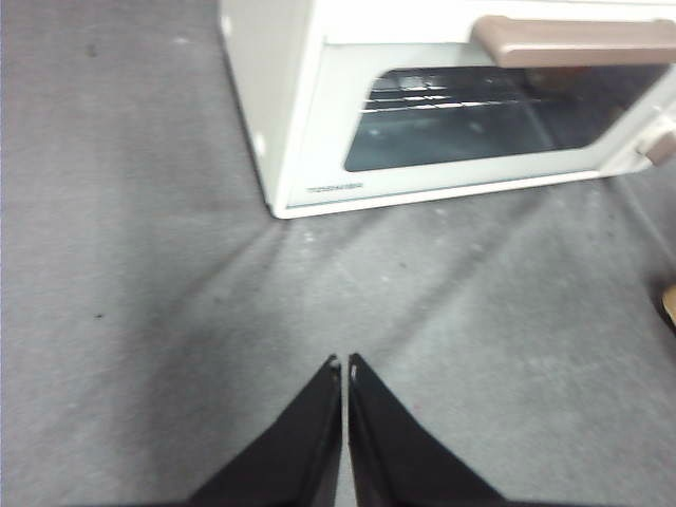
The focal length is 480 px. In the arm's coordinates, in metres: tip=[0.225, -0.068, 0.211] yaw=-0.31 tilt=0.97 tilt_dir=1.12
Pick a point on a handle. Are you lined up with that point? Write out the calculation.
Handle: at (518, 42)
Where the gripper would land if lowered vertically: (284, 475)
Gap right in the picture ≈ 0.082 m
Gap up in the picture ≈ 0.155 m
Picture right, in the arm's axes = (cos(yaw), sin(yaw)) = (cos(-0.31), sin(-0.31)) = (0.952, -0.305)
Picture up, in the arm's axes = (-sin(yaw), cos(yaw)) = (0.305, 0.952)
Move = gap right × picture right + gap up × picture up = 0.082 × (0.952, -0.305) + 0.155 × (0.305, 0.952) = (0.125, 0.123) m
Target = tip + move = (0.225, -0.068) + (0.125, 0.123) = (0.350, 0.055) m
Distance to move = √(0.125² + 0.123²) = 0.175 m
Lined up (within 0.02 m)? 0.175 ≥ 0.02, so no
